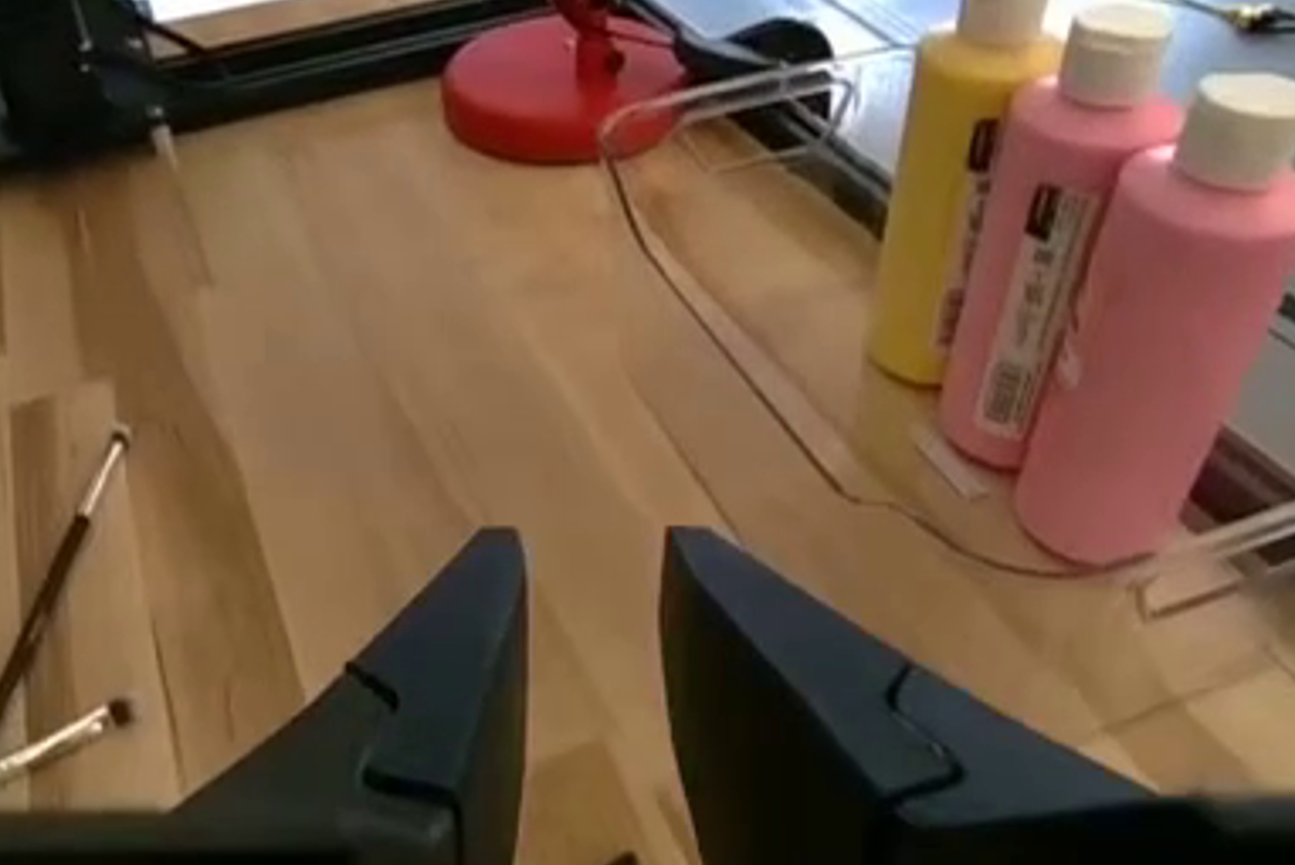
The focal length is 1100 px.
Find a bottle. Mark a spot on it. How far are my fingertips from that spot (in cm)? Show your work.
Where the fingertips would meet: at (608, 564), depth ~ 10.9 cm
Bottle: at (1215, 212), depth ~ 28.8 cm
Ahead = object depth - fingertip depth = 28.8 - 10.9 = 17.9 cm
Right of the fingertips ~ 17.8 cm
Down from the fingertips ~ -6.2 cm
Total distance = sqrt(ahead**2 + right**2 + down**2) = sqrt(17.9**2 + 17.8**2 + (-6.2)**2) = 26.0 cm
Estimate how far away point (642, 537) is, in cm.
40.0
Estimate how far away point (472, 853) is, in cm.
6.2
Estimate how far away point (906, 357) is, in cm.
44.3
